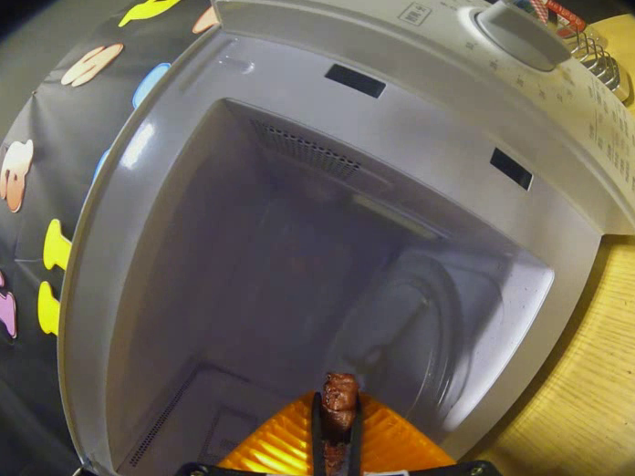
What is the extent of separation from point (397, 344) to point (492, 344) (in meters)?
0.10

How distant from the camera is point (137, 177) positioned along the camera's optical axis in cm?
9.9

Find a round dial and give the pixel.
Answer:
(521, 36)

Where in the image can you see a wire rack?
(598, 59)

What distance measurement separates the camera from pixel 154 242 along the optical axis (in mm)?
118

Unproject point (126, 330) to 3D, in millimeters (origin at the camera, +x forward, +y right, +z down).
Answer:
(116, -93, 47)

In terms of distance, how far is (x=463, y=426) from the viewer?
0.11 meters

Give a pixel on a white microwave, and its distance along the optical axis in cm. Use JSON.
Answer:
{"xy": [383, 72], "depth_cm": 9.7}

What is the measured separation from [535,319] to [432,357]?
74mm

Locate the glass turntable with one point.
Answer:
(421, 336)

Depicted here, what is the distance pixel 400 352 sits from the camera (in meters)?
0.20

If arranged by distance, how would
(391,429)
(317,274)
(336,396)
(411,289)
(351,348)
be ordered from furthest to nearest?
1. (317,274)
2. (351,348)
3. (411,289)
4. (336,396)
5. (391,429)

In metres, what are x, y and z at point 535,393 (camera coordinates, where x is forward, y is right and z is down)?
(0.110, 0.121, 0.094)

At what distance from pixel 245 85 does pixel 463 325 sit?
17.6 centimetres

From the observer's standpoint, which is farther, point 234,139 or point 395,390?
point 395,390

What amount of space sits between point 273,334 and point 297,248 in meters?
0.13

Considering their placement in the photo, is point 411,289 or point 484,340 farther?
point 411,289

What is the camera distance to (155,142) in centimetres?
9.9

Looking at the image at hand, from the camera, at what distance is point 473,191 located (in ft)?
0.34

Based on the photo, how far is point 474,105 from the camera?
0.09m

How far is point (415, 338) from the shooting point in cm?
19.0
